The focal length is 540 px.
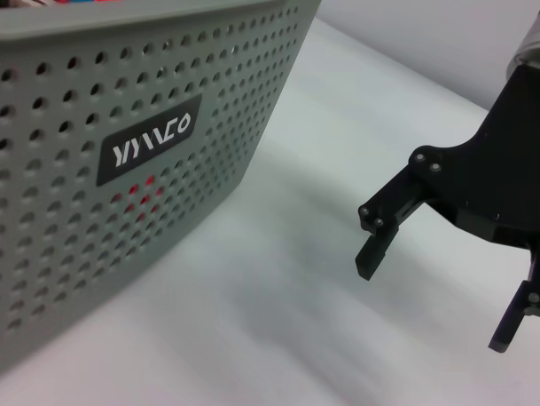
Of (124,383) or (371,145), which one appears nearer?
(124,383)

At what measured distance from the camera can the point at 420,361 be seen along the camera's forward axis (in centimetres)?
31.2

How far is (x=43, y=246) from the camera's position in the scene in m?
0.18

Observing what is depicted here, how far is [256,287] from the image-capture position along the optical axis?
31.0 centimetres

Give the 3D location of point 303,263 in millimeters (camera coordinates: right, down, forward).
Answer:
(21, 38, 343)

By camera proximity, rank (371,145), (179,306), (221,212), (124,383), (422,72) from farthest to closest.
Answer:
(422,72), (371,145), (221,212), (179,306), (124,383)

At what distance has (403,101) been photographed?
64.8 cm

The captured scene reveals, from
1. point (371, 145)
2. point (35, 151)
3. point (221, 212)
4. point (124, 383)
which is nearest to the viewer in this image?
point (35, 151)

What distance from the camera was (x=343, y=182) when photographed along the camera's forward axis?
0.44 m

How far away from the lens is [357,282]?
0.35 meters

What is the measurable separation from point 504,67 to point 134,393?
701 mm

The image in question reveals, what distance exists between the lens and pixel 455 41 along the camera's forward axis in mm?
765

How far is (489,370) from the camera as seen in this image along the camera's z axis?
1.074ft

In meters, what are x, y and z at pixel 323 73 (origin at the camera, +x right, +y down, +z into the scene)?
(0.061, -0.150, 0.627)

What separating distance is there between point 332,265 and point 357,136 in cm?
20.6

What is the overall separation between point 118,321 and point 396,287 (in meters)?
0.18

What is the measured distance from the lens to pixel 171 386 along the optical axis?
0.795ft

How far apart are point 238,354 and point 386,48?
2.104 feet

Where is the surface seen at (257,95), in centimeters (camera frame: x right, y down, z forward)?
(-0.7, -5.8, 29.0)

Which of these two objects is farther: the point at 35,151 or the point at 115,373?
the point at 115,373

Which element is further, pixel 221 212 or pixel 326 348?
pixel 221 212

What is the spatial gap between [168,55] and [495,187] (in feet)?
0.42

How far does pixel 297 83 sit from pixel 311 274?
0.30 meters
